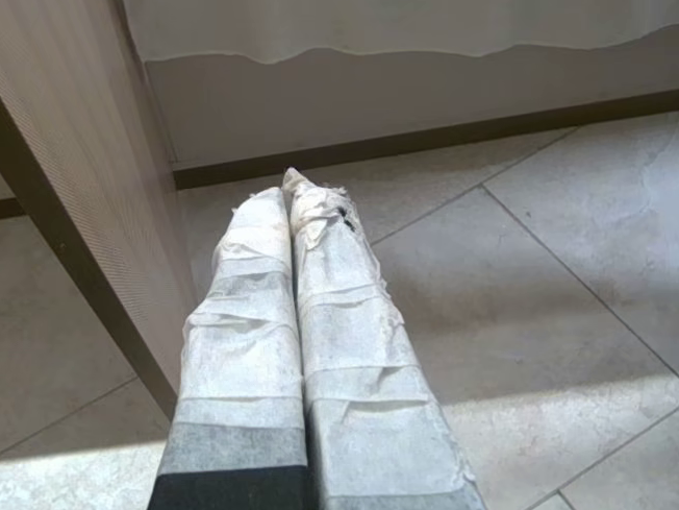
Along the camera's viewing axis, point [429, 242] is 86 cm out.
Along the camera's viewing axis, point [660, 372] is 77 cm out.
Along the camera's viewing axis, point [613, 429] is 74 cm out.
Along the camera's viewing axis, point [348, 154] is 92 cm out.
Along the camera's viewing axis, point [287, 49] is 72 cm out.
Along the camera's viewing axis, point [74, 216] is 27 cm out.
